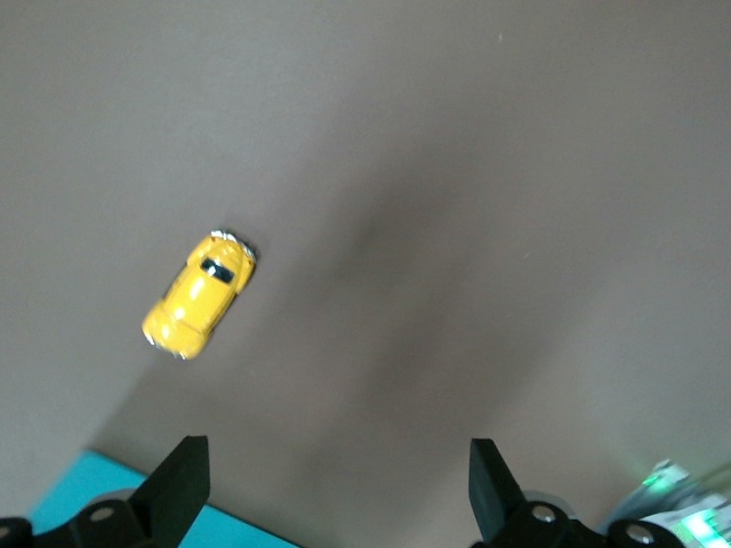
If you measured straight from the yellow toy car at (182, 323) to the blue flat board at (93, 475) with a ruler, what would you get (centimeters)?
16.1cm

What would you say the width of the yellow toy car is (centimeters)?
4.4cm

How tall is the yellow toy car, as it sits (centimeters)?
2.8cm

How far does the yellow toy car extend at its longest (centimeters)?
10.4cm

